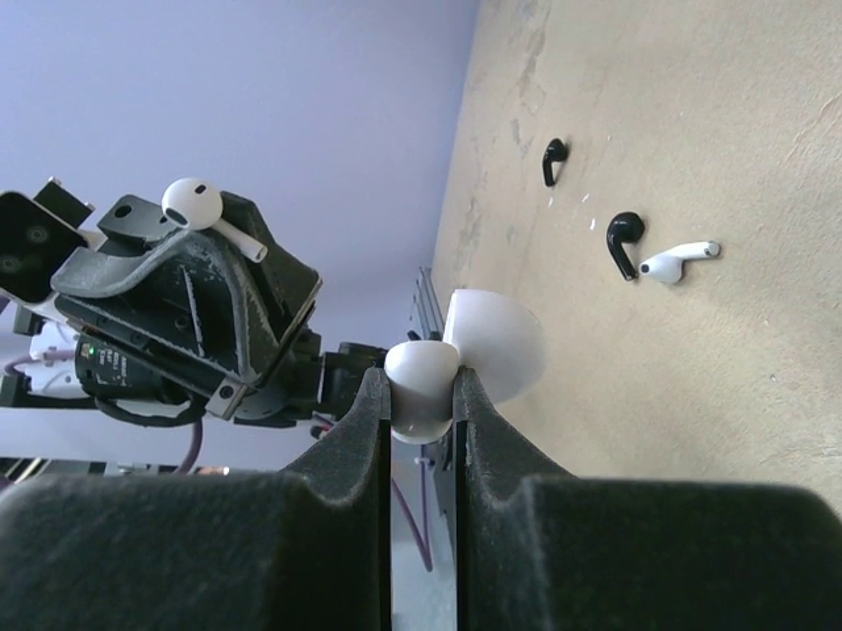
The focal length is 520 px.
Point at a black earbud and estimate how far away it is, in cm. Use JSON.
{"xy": [626, 229], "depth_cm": 24.6}
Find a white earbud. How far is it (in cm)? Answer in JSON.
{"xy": [665, 268], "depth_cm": 21.2}
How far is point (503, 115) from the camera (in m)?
0.502
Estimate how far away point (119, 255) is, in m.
0.232
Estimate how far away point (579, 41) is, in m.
0.340
